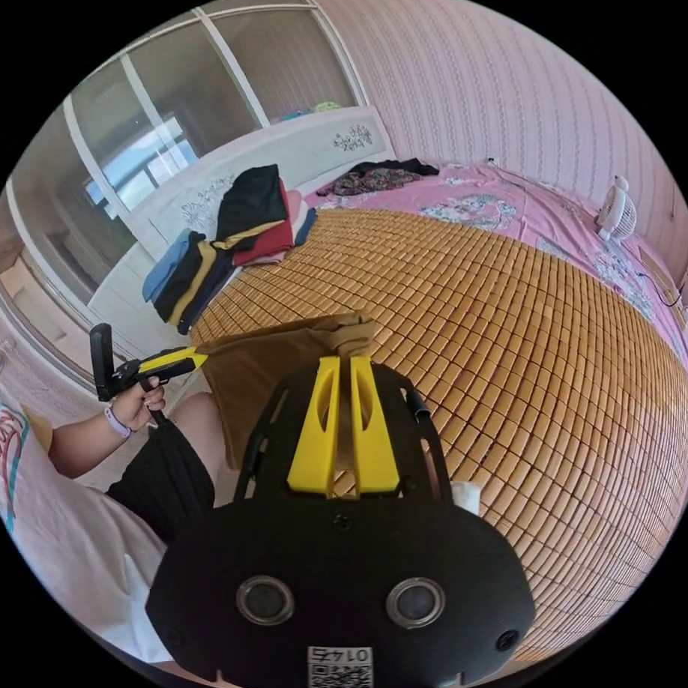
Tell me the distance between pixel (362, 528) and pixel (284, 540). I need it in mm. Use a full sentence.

The straight-line distance between pixel (362, 528) and pixel (284, 540) is 20 mm.

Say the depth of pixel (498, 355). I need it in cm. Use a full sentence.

Pixel (498, 355) has a depth from the camera of 28.9 cm.

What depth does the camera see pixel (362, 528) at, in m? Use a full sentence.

In this image, the depth of pixel (362, 528) is roughly 0.040 m.

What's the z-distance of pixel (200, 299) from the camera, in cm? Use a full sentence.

From where the picture was taken, pixel (200, 299) is about 66.6 cm away.

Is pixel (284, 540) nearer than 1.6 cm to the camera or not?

no

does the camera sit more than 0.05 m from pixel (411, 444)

yes

